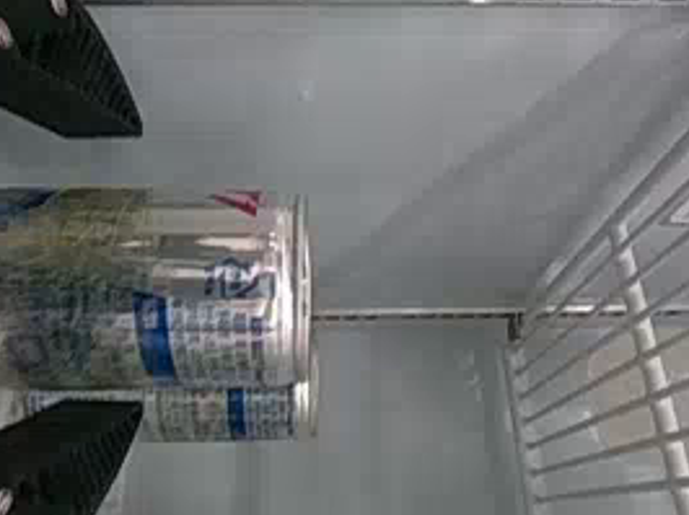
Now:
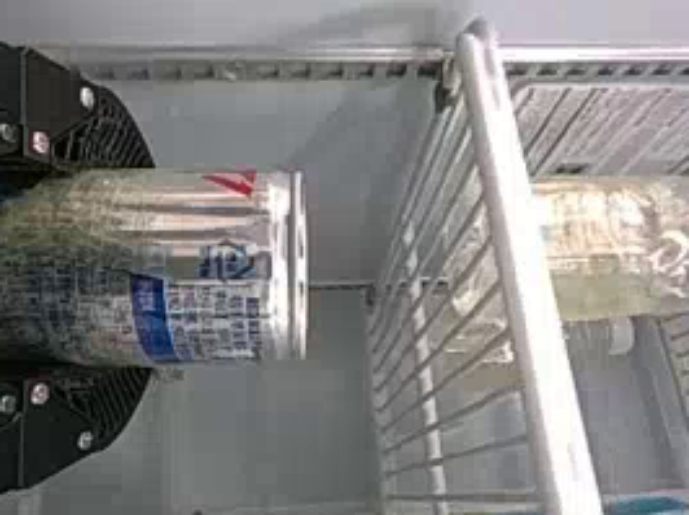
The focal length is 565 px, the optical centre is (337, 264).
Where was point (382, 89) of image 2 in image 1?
[678, 26]
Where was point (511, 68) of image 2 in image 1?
out of view
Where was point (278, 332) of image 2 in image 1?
moved
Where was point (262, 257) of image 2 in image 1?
moved
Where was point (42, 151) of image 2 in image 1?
moved
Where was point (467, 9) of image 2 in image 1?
out of view
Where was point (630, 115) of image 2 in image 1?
out of view
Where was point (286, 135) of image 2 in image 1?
[504, 103]
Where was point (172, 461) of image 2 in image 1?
out of view
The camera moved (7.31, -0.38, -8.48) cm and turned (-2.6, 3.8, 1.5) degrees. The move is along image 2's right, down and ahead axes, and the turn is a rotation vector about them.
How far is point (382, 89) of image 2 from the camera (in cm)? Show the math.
In image 1: (678, 26)
Lens distortion: small
With the camera's turn undone = (678, 26) rotated by (2.6, -3.8, -1.5) degrees = (629, -4)
Disparity in x = 629 - 382 = 247 px
Pixels from centre = 629 - 337 = 292 px
Depth = (focal length * move right - pixels from centre * move ahead) / disparity = (565 * 7.31 - 292 * (-8.48)) / 247 = (4130.15 - (-2476.16)) / 247 = 6606.31 / 247 = 26.7 cm
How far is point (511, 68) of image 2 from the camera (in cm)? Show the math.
In image 1: out of view, so can't triangulate
Depth ≈ 25.3 cm
